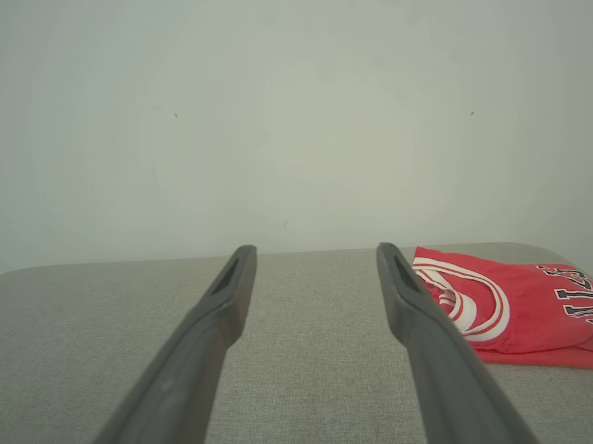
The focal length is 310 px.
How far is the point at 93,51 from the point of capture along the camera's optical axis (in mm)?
610

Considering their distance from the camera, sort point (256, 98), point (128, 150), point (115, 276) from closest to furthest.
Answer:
point (115, 276)
point (256, 98)
point (128, 150)

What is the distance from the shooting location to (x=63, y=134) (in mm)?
673

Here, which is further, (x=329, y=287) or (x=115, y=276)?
(x=115, y=276)

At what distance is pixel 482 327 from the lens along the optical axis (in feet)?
0.817

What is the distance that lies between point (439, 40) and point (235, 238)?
0.546 meters

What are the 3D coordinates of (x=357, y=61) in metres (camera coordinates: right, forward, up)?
(0.108, 0.541, 0.282)

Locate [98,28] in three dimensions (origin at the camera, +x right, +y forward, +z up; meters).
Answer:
(-0.358, 0.595, 0.352)

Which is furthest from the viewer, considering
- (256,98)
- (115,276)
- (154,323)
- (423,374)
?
(256,98)

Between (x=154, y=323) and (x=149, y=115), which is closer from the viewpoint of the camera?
(x=154, y=323)

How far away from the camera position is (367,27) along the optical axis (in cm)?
52.2

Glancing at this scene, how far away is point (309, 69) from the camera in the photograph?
0.558m

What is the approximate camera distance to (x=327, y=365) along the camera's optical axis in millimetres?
271

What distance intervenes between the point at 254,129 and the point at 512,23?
482mm

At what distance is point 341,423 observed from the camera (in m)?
0.222

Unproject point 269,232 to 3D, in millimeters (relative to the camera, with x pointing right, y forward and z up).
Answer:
(-59, 676, -24)

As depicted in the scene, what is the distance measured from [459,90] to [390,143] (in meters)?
0.149

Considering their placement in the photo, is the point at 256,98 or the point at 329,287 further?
the point at 256,98

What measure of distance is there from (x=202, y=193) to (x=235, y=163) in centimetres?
10.1

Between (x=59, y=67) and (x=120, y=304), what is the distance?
51.1 cm

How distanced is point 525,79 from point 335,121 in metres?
0.344

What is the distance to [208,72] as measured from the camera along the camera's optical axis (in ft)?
1.927

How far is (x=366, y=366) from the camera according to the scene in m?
0.265
